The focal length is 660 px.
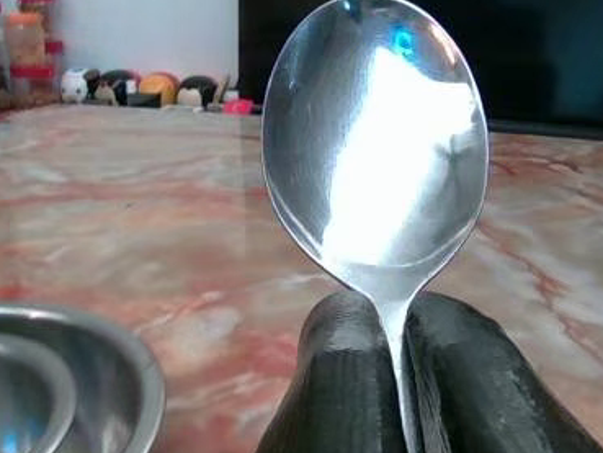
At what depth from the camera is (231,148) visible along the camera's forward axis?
0.805 metres

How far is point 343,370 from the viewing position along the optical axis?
73mm

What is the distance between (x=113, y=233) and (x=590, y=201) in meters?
0.451

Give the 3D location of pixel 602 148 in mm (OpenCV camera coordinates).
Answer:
(400, -104, 868)

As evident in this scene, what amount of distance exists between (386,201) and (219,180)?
0.565 meters

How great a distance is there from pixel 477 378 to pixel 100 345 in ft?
0.774

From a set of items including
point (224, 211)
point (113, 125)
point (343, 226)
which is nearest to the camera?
point (343, 226)

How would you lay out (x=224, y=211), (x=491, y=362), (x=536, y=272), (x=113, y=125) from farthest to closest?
(x=113, y=125) → (x=224, y=211) → (x=536, y=272) → (x=491, y=362)

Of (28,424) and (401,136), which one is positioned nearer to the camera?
(401,136)

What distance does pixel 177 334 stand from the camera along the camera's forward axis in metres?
0.376

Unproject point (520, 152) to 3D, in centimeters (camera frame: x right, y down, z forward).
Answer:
(27.2, -9.1, 81.7)

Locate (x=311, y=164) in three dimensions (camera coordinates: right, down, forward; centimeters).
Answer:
(0.2, -1.1, 11.7)

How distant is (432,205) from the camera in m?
0.115

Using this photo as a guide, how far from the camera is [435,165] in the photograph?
0.117 m

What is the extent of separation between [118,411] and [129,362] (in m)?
0.025

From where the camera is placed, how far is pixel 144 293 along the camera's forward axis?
0.425 m

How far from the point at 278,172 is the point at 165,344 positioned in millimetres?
270

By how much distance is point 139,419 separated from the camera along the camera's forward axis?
0.230m

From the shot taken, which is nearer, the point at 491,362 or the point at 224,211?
the point at 491,362

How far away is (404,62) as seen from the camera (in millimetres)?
120

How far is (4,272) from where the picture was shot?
45.6 centimetres

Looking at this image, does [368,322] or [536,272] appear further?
[536,272]
